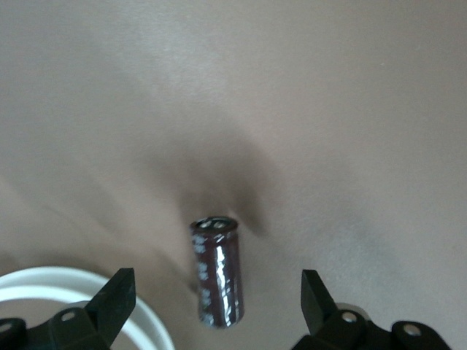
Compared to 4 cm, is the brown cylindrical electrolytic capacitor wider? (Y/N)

N

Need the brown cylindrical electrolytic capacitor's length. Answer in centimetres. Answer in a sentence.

Taking its longest dimension, the brown cylindrical electrolytic capacitor measures about 6.7 cm.

